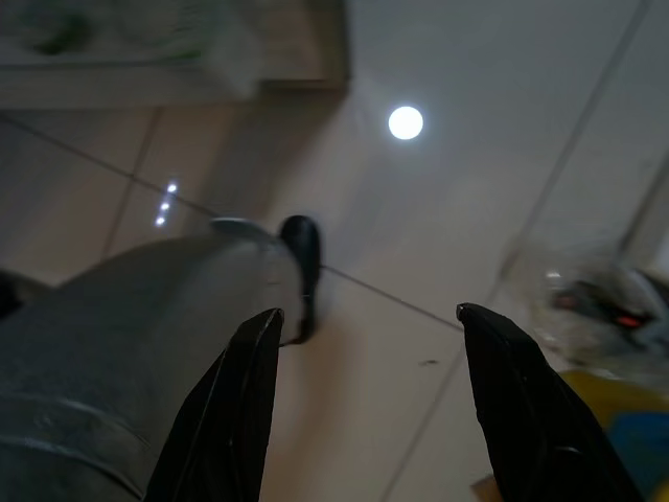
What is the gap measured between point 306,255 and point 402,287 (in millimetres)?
149

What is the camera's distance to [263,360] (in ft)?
0.320

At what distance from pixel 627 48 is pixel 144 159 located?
0.716 meters

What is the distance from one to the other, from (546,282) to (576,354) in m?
0.109

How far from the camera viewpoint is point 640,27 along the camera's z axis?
1.888ft

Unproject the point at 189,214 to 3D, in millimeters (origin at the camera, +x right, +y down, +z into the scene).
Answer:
(-224, -46, 648)

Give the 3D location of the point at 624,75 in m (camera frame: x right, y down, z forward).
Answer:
(0.401, -0.233, 0.580)

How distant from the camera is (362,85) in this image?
60.1 centimetres

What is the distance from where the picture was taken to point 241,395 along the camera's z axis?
0.081 metres

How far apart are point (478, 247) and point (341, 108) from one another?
28.1cm

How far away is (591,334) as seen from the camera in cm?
58.2

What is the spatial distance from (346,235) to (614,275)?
1.212ft

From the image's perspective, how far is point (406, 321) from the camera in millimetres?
626

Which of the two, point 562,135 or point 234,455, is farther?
point 562,135

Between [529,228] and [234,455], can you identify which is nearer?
[234,455]

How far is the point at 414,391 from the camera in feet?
2.085

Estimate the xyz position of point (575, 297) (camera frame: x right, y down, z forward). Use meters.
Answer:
(0.334, 0.073, 0.580)

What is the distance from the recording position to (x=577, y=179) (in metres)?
0.586

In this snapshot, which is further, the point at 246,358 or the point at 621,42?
the point at 621,42

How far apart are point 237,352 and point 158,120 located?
647mm

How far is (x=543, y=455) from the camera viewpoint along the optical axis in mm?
70
